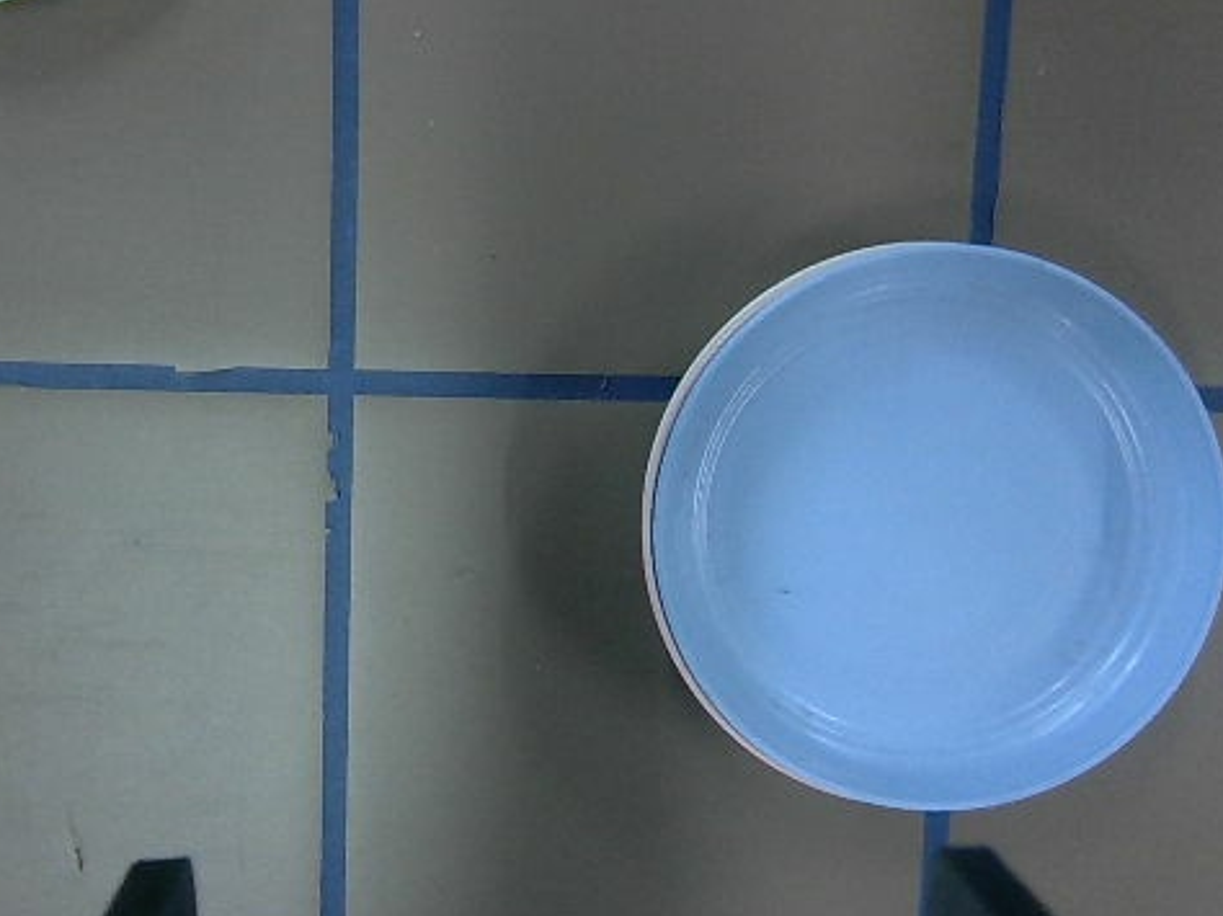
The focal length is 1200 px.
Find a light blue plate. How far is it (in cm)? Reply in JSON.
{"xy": [937, 491], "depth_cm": 46.0}
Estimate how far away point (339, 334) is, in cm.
46.0
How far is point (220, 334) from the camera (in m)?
0.460
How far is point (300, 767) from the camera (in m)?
0.481
